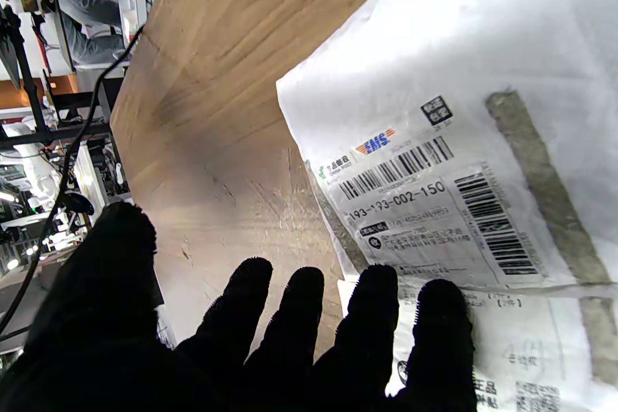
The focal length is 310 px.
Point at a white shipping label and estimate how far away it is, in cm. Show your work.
Pixel: (413, 186)
Edges: (392, 123), (476, 285)
Apparent size = sqrt((476 - 392)^2 + (285 - 123)^2) = 182 px
Physical size: about 7.6 cm
Distance = focal length * physical size / apparent size = 310 * 7.6 / 182 = 12.9 cm
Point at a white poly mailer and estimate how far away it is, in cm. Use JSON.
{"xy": [466, 105], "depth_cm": 11.4}
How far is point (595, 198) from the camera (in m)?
0.093
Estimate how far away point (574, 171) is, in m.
0.094
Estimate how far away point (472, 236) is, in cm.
12.7
